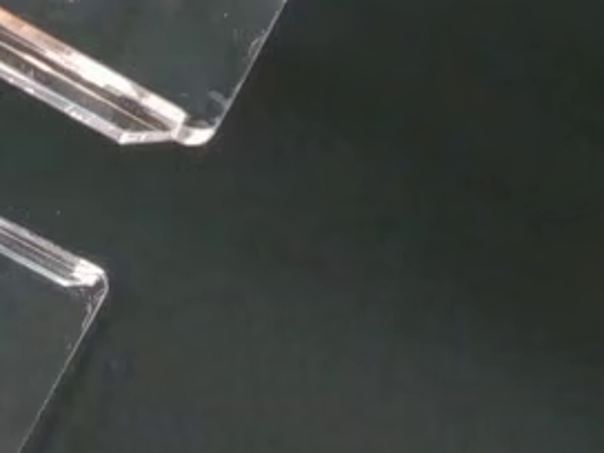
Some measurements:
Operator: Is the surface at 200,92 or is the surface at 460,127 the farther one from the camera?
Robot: surface at 460,127
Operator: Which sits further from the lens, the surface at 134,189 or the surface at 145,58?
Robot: surface at 134,189
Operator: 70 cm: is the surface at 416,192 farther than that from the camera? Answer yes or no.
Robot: No
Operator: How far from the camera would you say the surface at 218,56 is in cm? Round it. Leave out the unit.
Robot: 22
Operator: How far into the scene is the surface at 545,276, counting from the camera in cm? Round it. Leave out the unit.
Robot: 48
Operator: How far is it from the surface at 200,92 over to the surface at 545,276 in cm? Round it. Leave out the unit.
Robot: 28
